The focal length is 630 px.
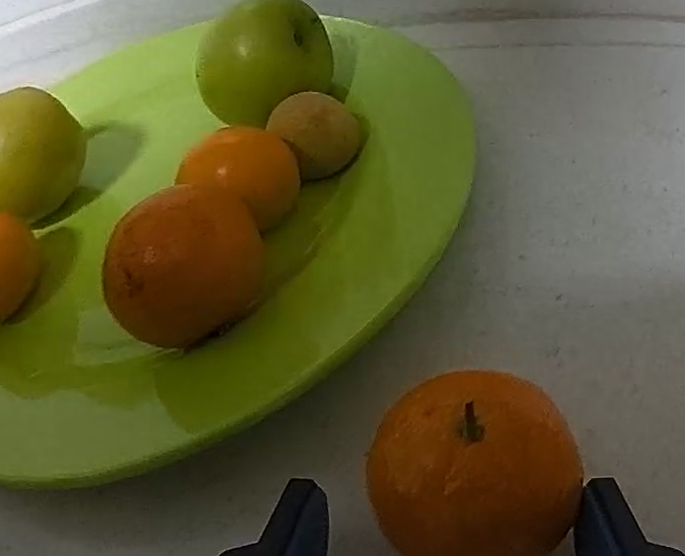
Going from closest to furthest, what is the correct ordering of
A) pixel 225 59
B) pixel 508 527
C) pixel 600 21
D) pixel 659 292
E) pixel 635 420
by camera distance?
1. pixel 508 527
2. pixel 635 420
3. pixel 659 292
4. pixel 225 59
5. pixel 600 21

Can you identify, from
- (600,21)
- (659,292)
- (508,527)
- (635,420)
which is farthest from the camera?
(600,21)

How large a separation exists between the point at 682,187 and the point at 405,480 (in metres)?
0.145

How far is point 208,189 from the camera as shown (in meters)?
0.150

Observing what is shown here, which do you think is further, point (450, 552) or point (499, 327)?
point (499, 327)

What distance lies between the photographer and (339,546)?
127 millimetres

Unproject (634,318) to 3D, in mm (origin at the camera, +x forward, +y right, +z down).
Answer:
(151, 76, 10)

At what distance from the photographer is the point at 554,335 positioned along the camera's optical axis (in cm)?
15.3

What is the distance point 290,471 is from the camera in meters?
0.141

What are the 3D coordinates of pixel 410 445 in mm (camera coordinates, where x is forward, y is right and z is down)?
(100, 11, 27)

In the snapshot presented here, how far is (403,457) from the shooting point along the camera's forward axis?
99 mm

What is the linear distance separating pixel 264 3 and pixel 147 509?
16.1cm

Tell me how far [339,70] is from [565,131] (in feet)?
0.285

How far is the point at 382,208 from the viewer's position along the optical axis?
0.172m

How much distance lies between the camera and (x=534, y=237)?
177 mm

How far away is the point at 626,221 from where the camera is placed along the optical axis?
0.573 ft

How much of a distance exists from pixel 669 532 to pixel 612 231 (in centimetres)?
9.3

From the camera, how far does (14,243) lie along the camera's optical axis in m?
0.180

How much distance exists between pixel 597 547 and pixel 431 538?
0.027 metres

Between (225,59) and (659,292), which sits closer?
(659,292)

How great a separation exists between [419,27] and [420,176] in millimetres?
137

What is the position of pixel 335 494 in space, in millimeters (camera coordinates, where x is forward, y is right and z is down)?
(135, -2, 49)

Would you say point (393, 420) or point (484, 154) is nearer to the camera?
point (393, 420)
